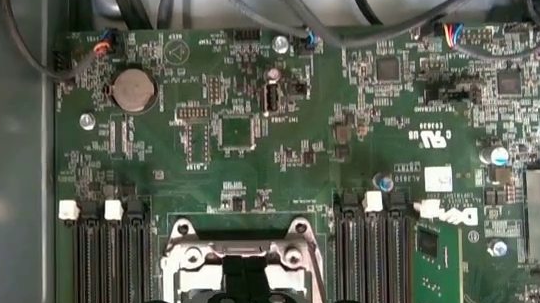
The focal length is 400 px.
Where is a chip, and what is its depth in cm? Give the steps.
Location: (509, 79)
Edges: (509, 70), (509, 95)
Apparent size = 95 - 70 = 25 px
True size ≈ 1.2 cm
Depth = focal length × true size / apparent size = 400 × 1.2 / 25 = 19.2 cm
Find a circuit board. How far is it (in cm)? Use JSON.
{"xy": [400, 144], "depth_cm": 18.9}
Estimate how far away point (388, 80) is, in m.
0.191
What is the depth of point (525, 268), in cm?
18.6
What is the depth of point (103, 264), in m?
0.188
